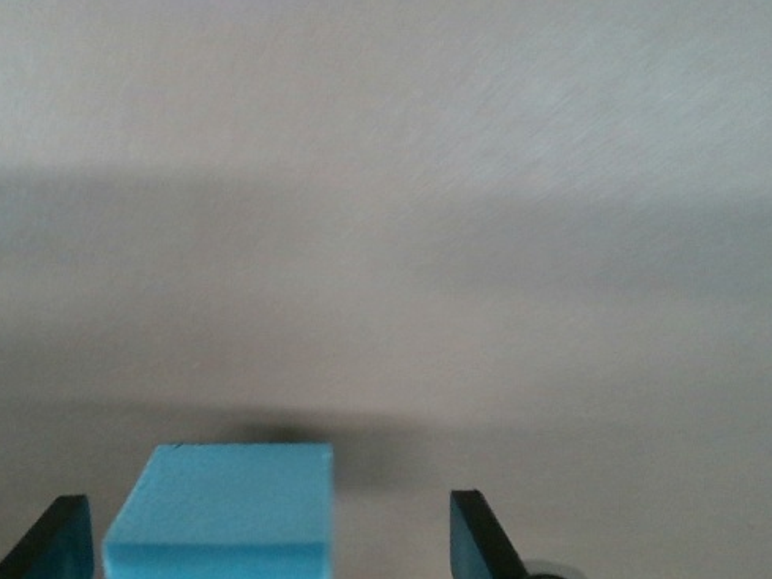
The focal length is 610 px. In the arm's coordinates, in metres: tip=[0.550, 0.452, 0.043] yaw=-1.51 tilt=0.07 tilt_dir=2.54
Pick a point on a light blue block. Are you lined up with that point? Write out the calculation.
Light blue block: pixel (217, 548)
Spot straight below the gripper: (273, 500)
Error right in the image ≈ -0.011 m
Error up in the image ≈ 0.003 m
Image right, in the arm's axes = (cos(yaw), sin(yaw)) = (cos(-1.51), sin(-1.51)) = (0.061, -0.998)
Image up, in the arm's axes = (-sin(yaw), cos(yaw)) = (0.998, 0.061)
Move = error right * image right + error up * image up = -0.011 * (0.061, -0.998) + 0.003 * (0.998, 0.061) = (0.002, 0.011) m
Goal = tip + move = (0.550, 0.452) + (0.002, 0.011) = (0.552, 0.463) m
Length of the move = sqrt(0.002^2 + 0.011^2) = 0.011 m
Lined up (within 0.02 m)? 0.011 < 0.02, so yes
